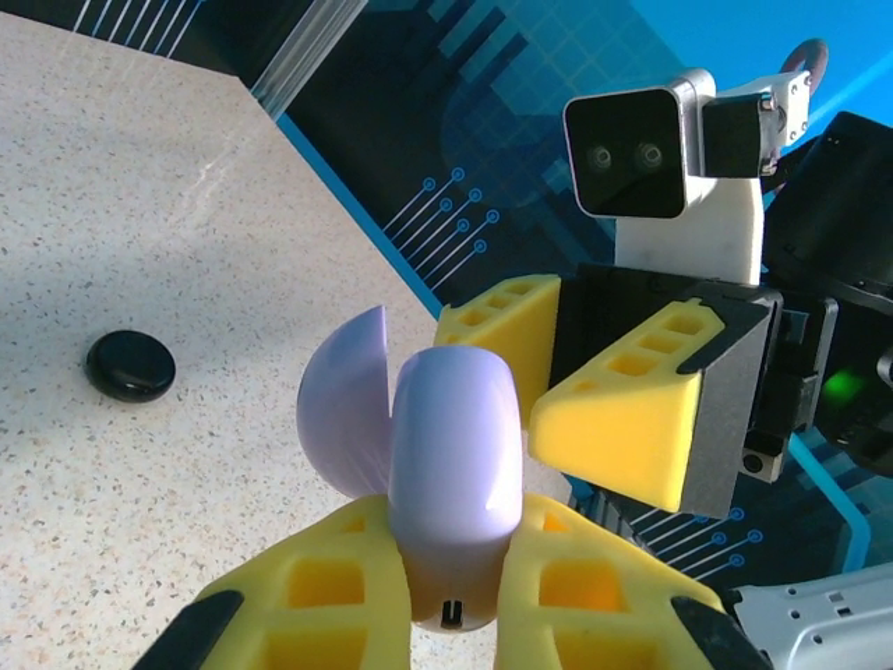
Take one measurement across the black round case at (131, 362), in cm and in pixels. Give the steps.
Real size ≈ 4.5 cm
Edges: (119, 400), (142, 332)
Apparent size = √((142 - 119)² + (400 - 332)²) = 72 px
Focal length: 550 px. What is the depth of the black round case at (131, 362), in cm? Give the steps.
Distance from the camera = focal length · real size / apparent size = 550 · 4.5 / 72 = 34.4 cm
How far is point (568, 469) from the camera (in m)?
0.127
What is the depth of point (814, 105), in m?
0.567
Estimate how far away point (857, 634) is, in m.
0.361
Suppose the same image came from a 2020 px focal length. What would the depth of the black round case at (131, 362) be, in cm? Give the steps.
Distance from the camera = focal length · real size / apparent size = 2020 · 4.5 / 72 = 126.2 cm
